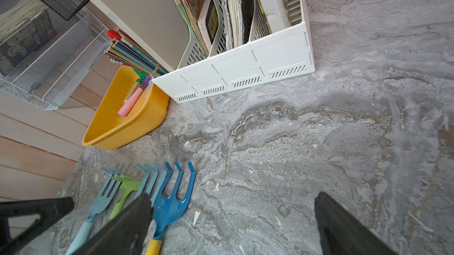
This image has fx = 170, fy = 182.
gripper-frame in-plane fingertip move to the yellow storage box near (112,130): Left by 28.8 cm, down by 13.9 cm.
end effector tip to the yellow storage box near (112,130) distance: 41.8 cm.
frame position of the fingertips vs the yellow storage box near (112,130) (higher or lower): Lower.
